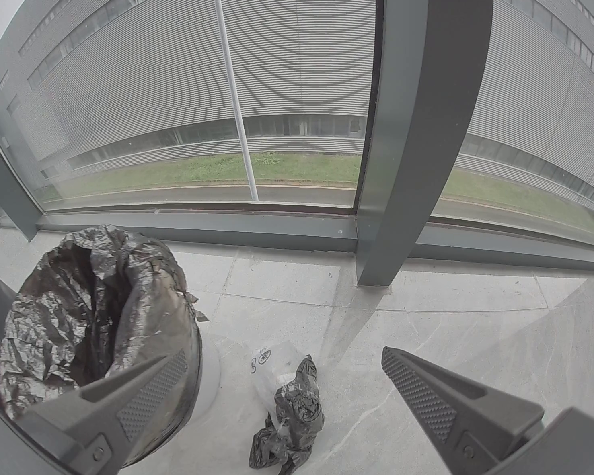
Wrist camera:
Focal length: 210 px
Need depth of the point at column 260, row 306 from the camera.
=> I'd estimate 36.6 cm.
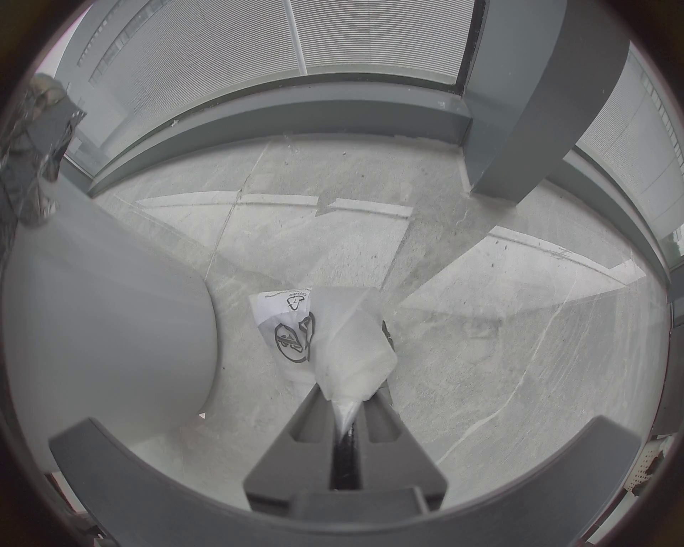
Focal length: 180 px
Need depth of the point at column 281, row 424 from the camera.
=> I'd estimate 15.8 cm.
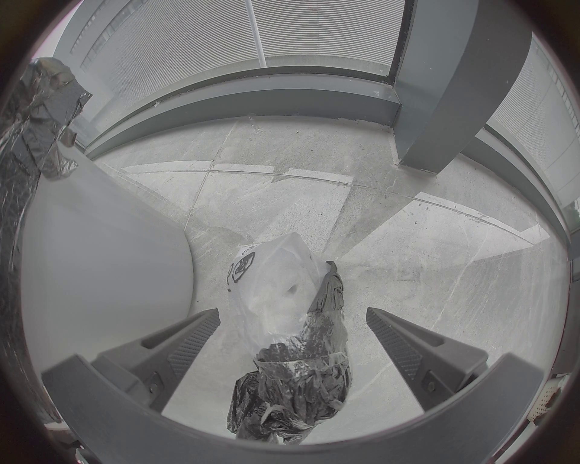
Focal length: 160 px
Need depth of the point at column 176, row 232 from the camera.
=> I'd estimate 16.0 cm.
